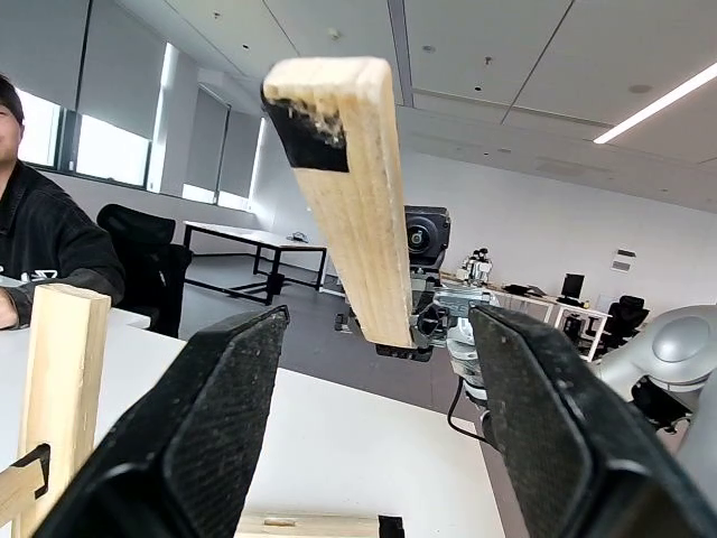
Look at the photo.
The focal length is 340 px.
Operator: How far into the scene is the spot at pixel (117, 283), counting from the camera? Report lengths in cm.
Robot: 85.4 centimetres.
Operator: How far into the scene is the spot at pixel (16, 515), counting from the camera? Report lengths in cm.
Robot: 18.2 centimetres.
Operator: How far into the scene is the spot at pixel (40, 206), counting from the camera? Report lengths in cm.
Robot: 85.2 centimetres.
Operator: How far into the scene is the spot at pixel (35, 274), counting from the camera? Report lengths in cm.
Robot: 84.5 centimetres.
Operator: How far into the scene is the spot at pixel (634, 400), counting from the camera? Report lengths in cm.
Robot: 33.3 centimetres.
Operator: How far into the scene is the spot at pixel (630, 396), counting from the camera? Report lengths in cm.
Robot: 33.5 centimetres.
